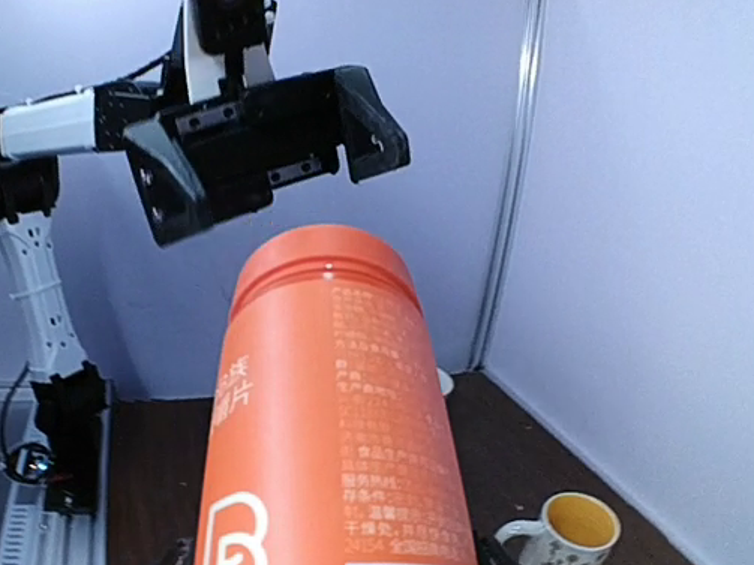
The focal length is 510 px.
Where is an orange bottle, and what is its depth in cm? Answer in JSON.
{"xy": [336, 544], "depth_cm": 6.5}
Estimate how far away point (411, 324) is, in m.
0.109
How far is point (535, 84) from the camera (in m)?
0.850
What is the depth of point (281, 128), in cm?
27.4
